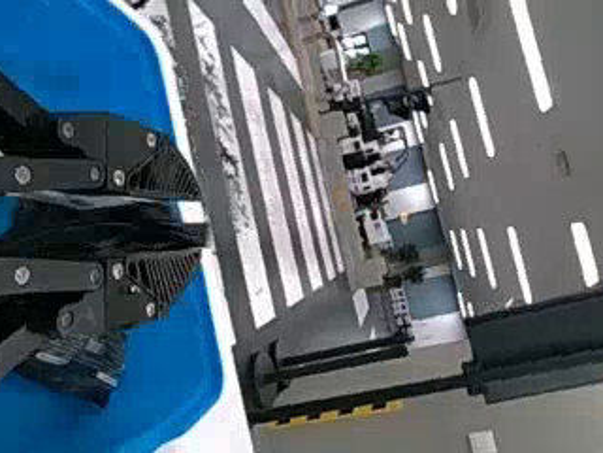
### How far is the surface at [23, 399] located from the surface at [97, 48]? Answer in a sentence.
A straight line from the surface at [23, 399] to the surface at [97, 48] would be 267 millimetres long.

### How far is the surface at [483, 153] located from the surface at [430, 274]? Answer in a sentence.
A straight line from the surface at [483, 153] to the surface at [430, 274] would be 5915 millimetres long.

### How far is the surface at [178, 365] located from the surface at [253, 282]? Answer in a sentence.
A straight line from the surface at [178, 365] to the surface at [253, 282] would be 2359 millimetres long.

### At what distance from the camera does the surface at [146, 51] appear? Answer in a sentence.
The picture puts the surface at [146, 51] at a depth of 354 millimetres.

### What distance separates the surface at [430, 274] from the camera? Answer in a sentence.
The surface at [430, 274] has a depth from the camera of 11725 millimetres.

